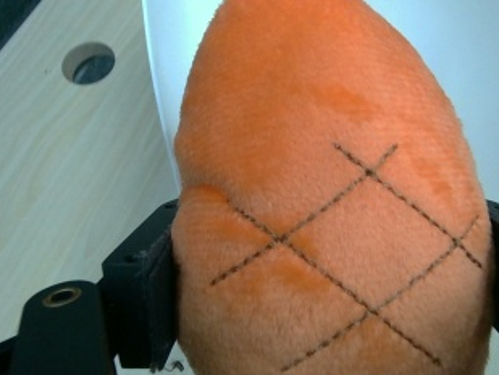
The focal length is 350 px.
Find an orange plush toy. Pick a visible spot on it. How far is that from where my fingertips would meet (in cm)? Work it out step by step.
Where the fingertips would meet: pixel (328, 217), depth ≈ 11.4 cm
Orange plush toy: pixel (333, 238), depth ≈ 6.2 cm
Forward = object depth - fingertip depth = 6.2 - 11.4 = -5.2 cm
Right of the fingertips ≈ -0.4 cm
Down from the fingertips ≈ 0.0 cm
Total distance = √(forward² + right² + down²) = √((-5.2)² + (-0.4)² + 0.0²) = 5.2 cm
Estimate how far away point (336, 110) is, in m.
0.06
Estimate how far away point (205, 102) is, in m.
0.07
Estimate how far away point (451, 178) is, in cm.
6.7
